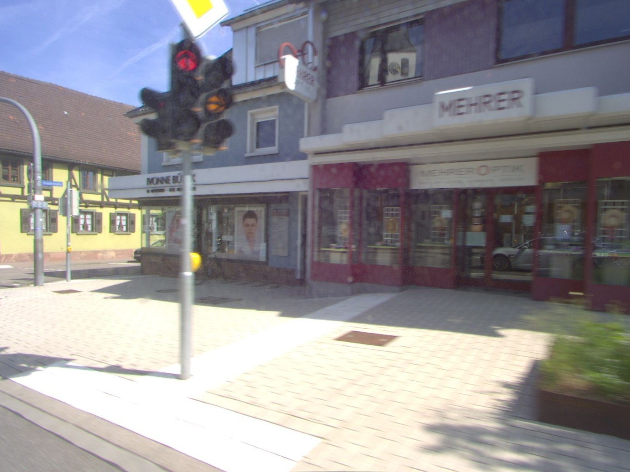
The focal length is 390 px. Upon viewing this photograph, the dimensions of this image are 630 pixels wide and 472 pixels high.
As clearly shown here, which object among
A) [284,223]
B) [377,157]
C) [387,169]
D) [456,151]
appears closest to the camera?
[456,151]

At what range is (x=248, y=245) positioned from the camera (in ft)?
46.2

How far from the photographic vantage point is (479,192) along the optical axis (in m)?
8.34

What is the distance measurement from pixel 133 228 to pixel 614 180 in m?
32.0

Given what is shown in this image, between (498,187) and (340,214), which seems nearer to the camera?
(498,187)

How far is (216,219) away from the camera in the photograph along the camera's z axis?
83.4ft

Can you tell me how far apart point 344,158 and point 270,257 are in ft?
17.6

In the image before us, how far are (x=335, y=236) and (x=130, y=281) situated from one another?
7.90 meters

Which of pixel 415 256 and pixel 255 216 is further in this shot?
pixel 255 216

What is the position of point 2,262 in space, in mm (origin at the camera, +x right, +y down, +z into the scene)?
(-18543, 1525, 24147)

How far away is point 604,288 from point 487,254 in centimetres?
843

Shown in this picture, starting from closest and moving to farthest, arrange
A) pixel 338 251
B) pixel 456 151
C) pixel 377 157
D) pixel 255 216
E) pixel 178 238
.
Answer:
pixel 456 151 → pixel 377 157 → pixel 338 251 → pixel 255 216 → pixel 178 238

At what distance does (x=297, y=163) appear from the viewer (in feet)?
29.7

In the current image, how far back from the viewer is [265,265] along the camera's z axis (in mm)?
12856

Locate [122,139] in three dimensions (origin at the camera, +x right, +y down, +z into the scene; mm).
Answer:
(-2114, -1024, 4420)

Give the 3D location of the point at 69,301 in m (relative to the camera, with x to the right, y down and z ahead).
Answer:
(-5.71, 1.49, 9.35)

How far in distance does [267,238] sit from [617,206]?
9.48 m

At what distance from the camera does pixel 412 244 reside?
8.55 metres

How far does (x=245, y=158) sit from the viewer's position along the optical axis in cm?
1330

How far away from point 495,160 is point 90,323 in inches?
315

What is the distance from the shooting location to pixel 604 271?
6.34 m

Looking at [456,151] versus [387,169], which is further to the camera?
[387,169]

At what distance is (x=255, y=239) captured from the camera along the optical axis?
1399 centimetres
